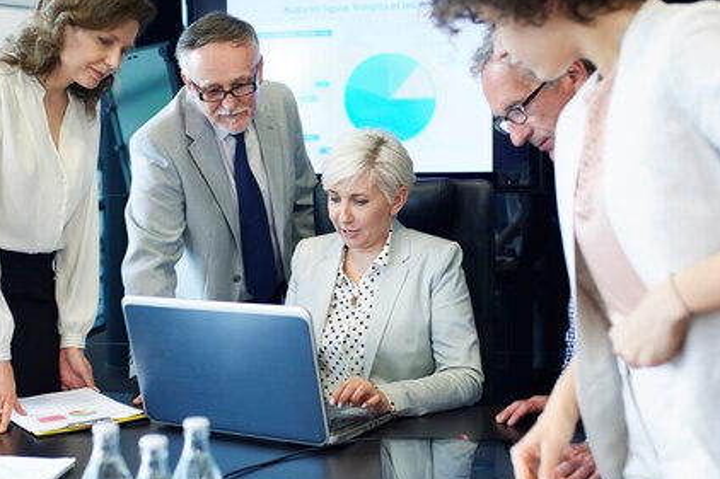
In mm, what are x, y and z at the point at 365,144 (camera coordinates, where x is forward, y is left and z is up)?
(2279, -13, 223)

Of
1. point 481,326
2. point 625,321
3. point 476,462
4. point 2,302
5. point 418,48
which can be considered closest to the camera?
point 625,321

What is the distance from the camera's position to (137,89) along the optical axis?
12.0ft

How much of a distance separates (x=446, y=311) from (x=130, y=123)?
2.00m

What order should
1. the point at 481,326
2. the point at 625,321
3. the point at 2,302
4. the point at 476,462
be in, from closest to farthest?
the point at 625,321 < the point at 476,462 < the point at 2,302 < the point at 481,326

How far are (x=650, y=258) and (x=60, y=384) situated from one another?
1467 millimetres

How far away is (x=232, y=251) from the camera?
8.16ft

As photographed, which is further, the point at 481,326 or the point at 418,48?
the point at 418,48

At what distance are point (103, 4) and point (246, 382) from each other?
892mm

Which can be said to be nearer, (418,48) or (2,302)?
(2,302)

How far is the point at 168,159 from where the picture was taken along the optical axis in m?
2.39

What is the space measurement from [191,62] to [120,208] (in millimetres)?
1583

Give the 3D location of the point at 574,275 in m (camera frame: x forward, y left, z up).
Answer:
(1.22, -0.26, -0.04)

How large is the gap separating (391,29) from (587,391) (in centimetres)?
254

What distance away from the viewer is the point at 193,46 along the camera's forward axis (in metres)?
2.30

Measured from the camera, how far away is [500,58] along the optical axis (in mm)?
1869

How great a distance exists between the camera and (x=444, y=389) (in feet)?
6.14

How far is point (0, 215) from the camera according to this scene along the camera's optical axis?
1.98 meters

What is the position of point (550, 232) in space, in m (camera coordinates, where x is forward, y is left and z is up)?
(3.55, -0.68, 0.02)

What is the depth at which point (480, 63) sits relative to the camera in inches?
78.0

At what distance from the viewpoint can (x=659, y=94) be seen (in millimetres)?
1028

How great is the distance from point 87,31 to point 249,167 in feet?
2.18

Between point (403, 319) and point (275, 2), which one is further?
point (275, 2)
